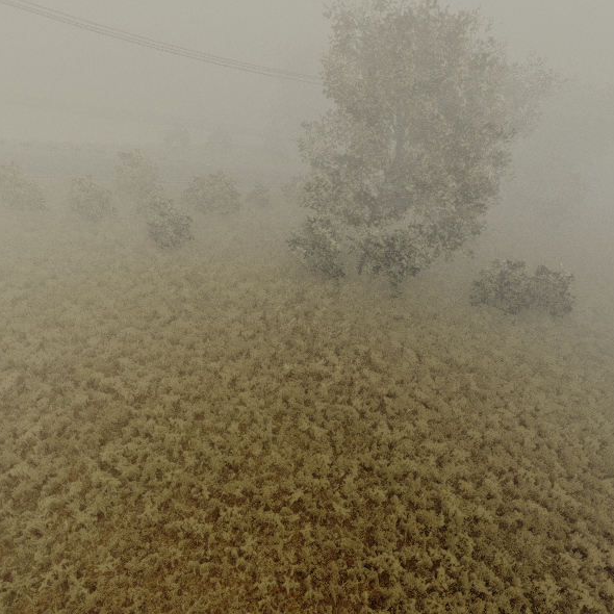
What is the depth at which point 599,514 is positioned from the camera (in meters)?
11.0

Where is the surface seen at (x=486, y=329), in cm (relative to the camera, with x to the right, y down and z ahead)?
(1126, 143, 2063)

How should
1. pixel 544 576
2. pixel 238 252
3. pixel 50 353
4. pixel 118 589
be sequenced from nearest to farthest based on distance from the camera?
pixel 118 589 → pixel 544 576 → pixel 50 353 → pixel 238 252

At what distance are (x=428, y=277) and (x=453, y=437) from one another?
1474 centimetres

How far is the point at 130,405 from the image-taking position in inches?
480

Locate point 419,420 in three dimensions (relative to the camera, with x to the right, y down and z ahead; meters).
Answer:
(4.49, 4.55, 13.04)

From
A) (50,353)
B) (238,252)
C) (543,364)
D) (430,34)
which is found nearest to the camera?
(50,353)

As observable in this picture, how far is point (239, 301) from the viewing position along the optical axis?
18.1 metres

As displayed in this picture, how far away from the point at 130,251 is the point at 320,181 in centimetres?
1210

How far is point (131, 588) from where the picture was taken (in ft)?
25.7

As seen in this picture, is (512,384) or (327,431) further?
(512,384)

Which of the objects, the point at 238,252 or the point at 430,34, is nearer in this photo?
the point at 430,34

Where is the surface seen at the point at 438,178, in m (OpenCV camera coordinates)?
(7.09, -6.89, 17.98)

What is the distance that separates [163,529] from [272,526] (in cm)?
299

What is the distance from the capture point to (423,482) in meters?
11.6

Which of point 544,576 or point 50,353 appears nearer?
point 544,576

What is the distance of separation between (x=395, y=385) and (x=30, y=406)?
44.7ft
